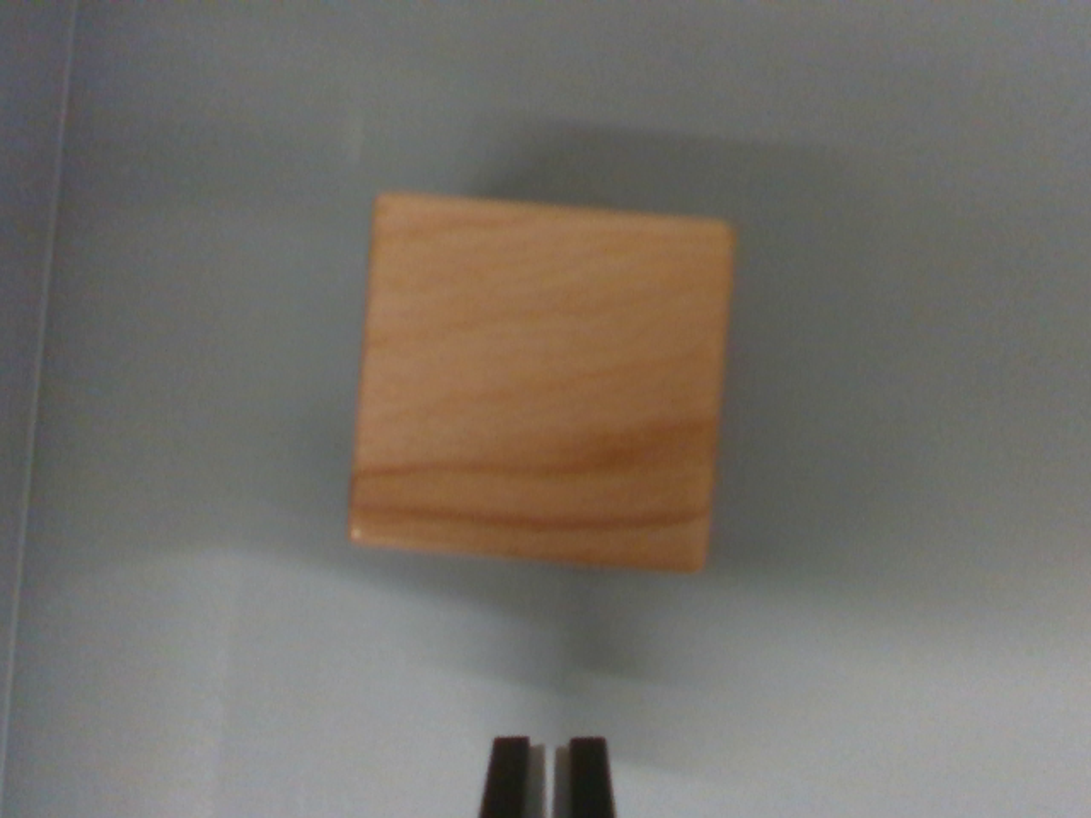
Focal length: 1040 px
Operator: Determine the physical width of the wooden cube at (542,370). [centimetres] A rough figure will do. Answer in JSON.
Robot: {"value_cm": 4}
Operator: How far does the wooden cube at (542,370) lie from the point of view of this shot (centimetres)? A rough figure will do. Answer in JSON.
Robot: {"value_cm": 13}
